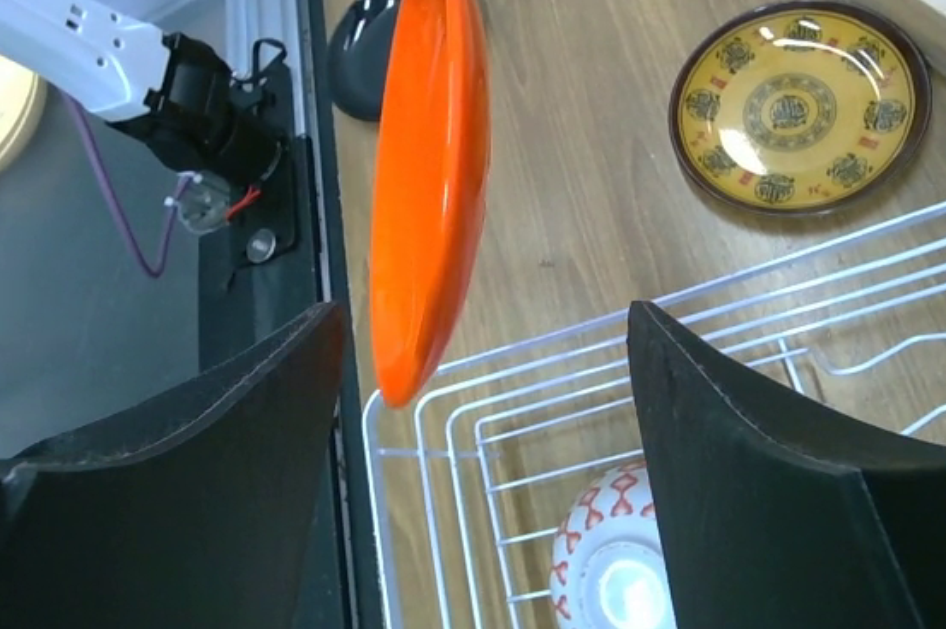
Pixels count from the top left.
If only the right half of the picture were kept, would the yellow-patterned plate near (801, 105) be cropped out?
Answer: No
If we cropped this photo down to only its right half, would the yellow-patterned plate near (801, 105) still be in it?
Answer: Yes
